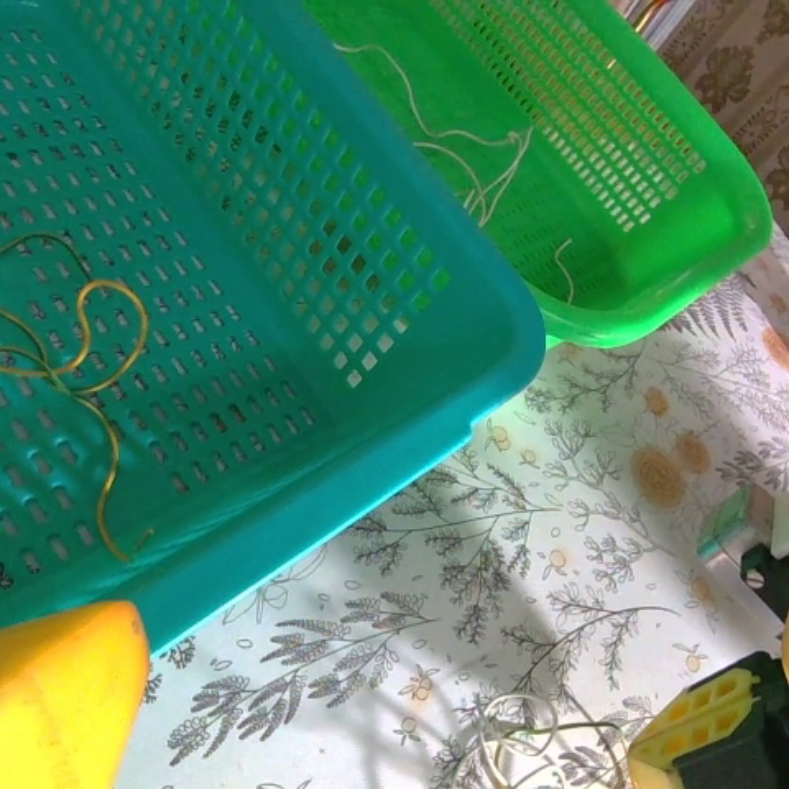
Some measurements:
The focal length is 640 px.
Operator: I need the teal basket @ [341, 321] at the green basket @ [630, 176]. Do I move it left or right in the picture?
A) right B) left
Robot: A)
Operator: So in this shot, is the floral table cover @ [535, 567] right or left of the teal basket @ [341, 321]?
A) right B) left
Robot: A)
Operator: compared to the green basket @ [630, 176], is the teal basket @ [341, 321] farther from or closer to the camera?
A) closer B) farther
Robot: A)
